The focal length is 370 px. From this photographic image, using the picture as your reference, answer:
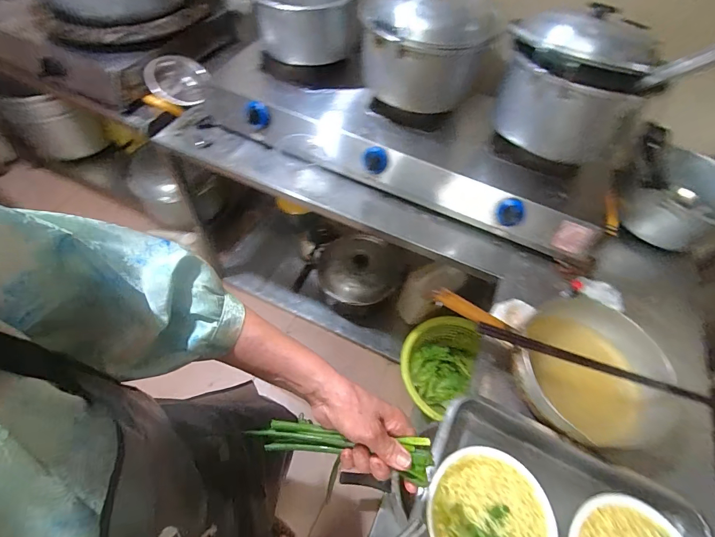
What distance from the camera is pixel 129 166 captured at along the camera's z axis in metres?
1.332

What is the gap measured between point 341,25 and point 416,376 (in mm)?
1012

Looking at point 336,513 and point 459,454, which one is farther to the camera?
point 336,513

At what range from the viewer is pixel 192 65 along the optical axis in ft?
3.300

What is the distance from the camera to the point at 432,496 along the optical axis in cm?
49.2

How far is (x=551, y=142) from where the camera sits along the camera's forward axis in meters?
0.711

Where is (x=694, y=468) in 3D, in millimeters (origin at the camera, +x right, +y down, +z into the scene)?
(544, 322, 590)

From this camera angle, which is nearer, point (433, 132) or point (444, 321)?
point (433, 132)

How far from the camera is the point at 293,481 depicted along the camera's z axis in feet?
3.659

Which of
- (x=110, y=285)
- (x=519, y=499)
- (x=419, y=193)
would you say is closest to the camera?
(x=110, y=285)

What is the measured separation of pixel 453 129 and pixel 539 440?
2.116 ft

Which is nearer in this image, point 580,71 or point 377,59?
point 580,71

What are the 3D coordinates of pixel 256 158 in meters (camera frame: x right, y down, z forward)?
(-0.251, -0.273, 0.906)

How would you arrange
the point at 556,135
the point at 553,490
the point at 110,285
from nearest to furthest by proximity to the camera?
the point at 110,285 → the point at 553,490 → the point at 556,135

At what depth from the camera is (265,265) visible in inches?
60.00

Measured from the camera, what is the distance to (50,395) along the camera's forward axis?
20.8cm

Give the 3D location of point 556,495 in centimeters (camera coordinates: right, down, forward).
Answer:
(29.8, 34.0, 54.9)

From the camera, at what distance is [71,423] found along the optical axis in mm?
212

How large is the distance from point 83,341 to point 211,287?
10.5 cm

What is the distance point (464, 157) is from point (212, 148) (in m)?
0.615

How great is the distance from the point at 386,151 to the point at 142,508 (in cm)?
73.4

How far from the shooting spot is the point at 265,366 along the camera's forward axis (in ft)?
1.168

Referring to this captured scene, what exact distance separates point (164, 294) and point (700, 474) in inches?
32.65
